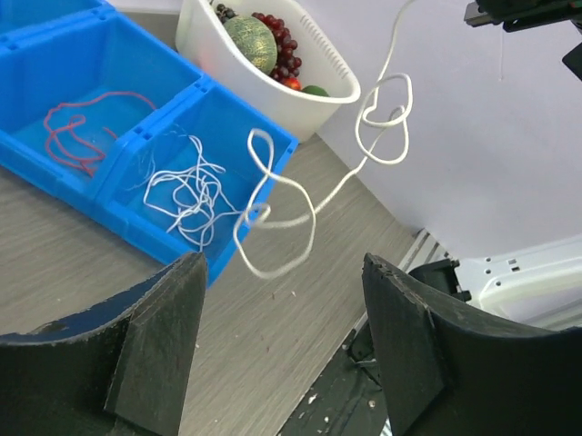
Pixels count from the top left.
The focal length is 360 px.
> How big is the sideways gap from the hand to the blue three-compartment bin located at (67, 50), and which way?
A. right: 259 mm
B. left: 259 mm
B.
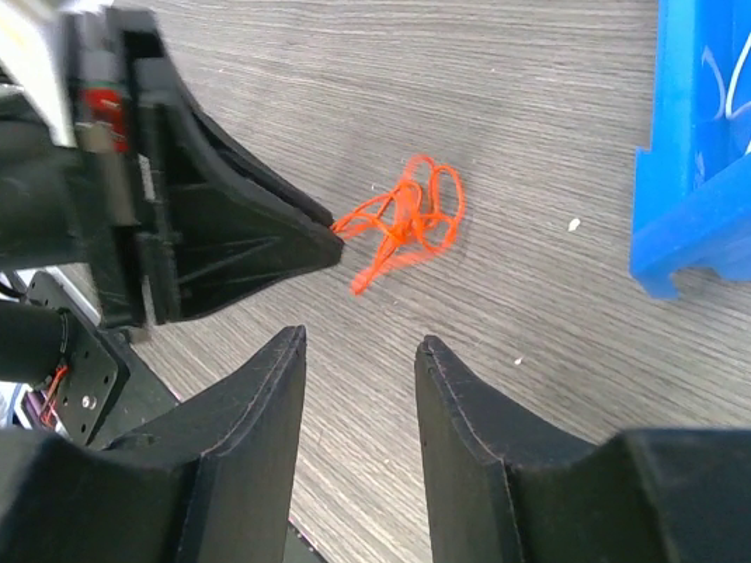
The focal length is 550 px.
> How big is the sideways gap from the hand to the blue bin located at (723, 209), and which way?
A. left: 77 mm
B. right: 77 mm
B.
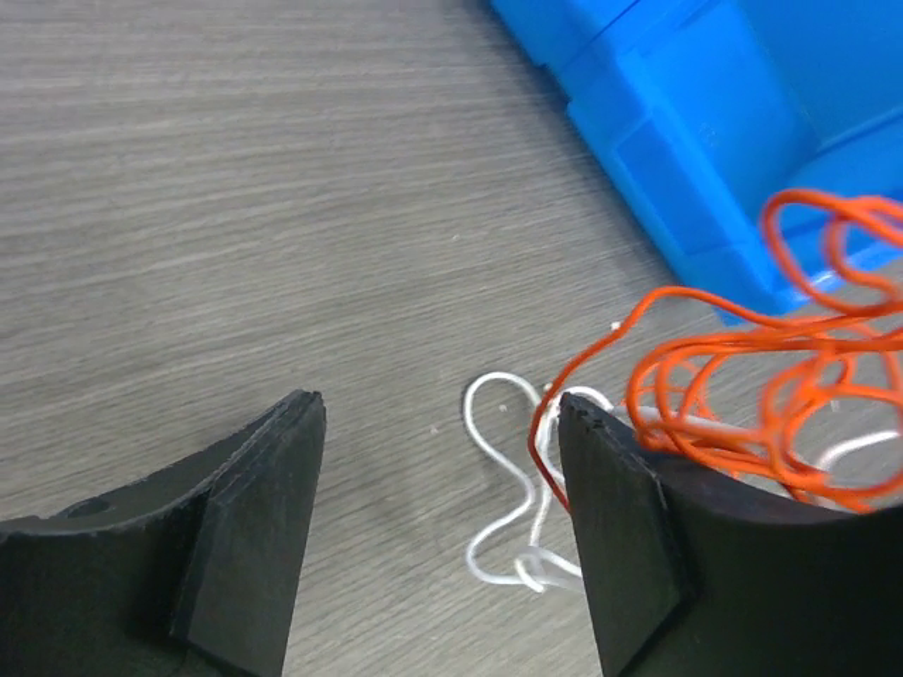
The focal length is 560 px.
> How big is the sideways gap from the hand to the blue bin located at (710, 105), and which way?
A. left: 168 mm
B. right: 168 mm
B.
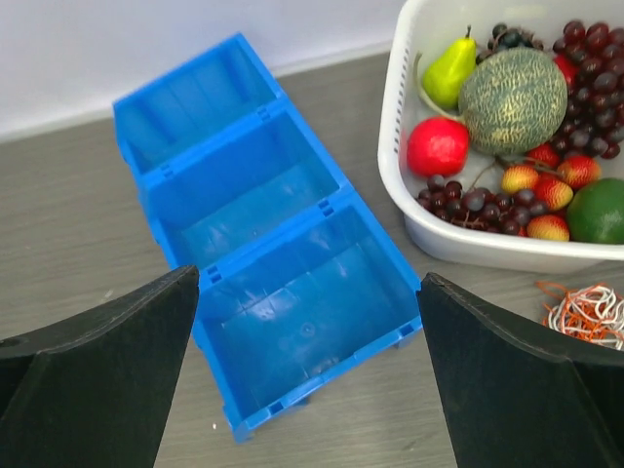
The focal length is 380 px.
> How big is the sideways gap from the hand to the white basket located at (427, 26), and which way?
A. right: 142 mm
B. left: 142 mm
A.
